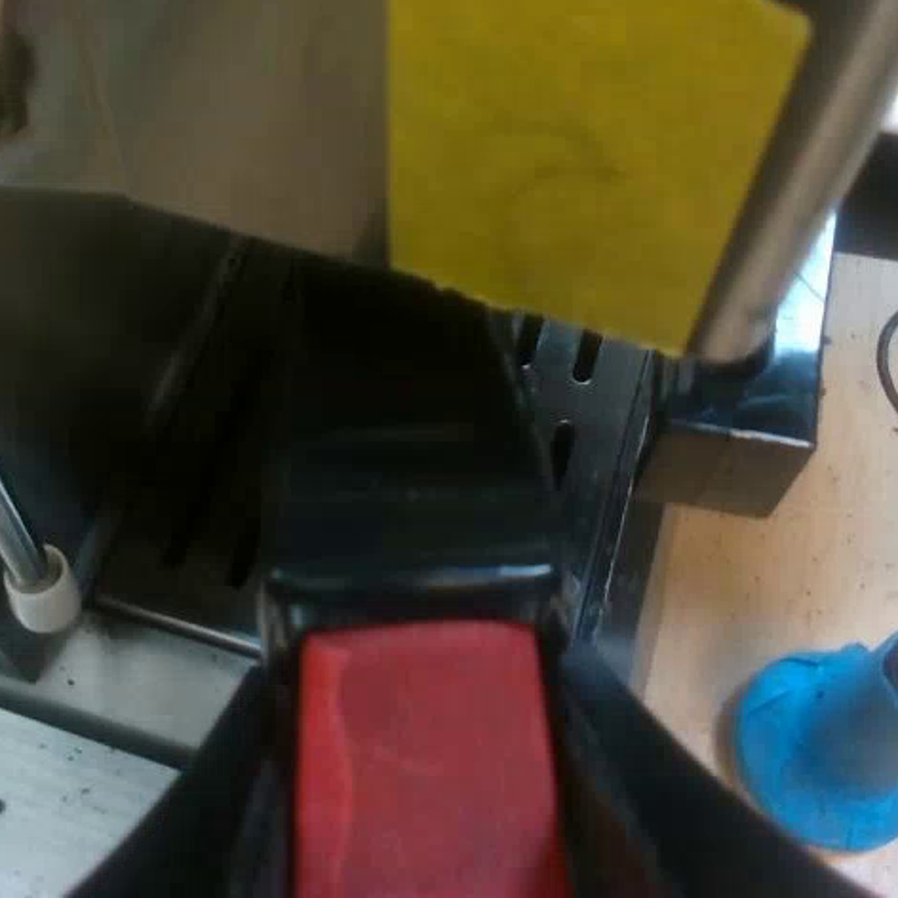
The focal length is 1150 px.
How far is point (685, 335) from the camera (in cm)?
9.0
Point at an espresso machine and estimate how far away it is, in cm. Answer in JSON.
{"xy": [181, 118], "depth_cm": 9.3}
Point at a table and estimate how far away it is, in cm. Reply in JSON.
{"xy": [761, 592], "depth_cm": 32.7}
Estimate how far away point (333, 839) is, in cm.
8.4
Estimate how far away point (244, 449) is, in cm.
28.1
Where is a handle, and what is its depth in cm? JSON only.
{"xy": [425, 739], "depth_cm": 8.5}
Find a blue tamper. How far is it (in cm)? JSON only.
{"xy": [847, 739], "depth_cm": 26.5}
